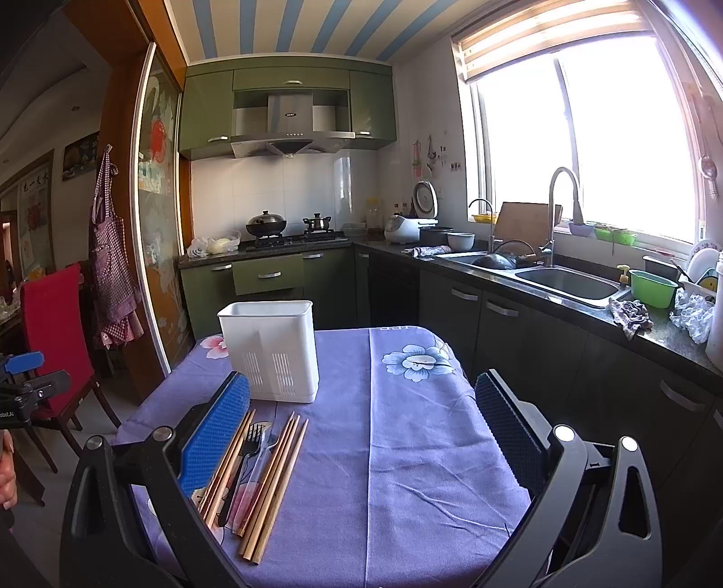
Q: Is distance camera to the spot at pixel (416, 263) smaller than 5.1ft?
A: Yes
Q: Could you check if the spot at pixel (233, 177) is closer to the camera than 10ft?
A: Yes
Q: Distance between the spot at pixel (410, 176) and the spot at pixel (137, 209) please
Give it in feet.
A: Around 6.4ft
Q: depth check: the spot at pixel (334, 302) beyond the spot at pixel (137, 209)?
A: Yes
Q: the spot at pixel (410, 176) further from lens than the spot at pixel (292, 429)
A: Yes
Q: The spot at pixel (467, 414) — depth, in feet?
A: Around 1.2ft
